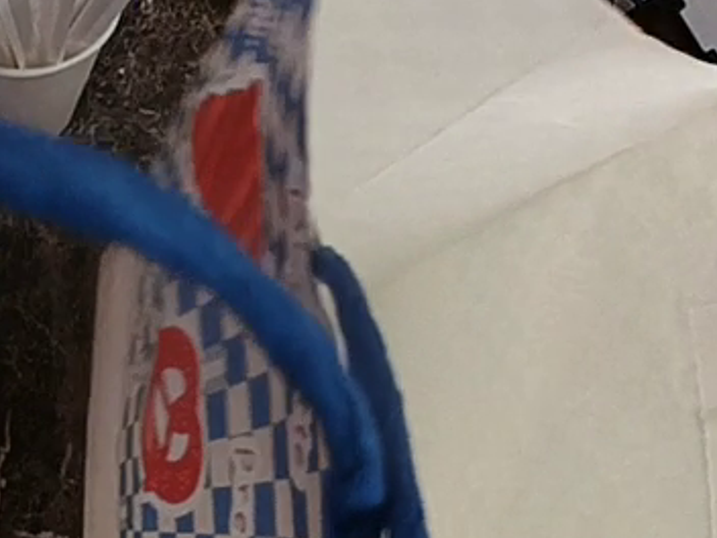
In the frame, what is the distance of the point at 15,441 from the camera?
31.1cm

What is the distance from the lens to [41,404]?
323 mm

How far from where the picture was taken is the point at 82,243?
35.6 centimetres

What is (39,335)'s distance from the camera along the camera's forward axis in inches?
13.09

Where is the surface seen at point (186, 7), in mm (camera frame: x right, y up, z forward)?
(-111, 173, 430)

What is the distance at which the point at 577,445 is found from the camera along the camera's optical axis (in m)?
0.226

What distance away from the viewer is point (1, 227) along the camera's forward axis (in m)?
0.338

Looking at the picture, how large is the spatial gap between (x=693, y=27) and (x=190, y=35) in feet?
1.119

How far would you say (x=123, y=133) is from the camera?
385 millimetres

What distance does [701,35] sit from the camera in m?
0.428

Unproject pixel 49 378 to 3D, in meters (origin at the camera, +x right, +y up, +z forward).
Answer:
(-0.157, -0.054, 0.329)

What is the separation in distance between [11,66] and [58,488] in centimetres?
20.3
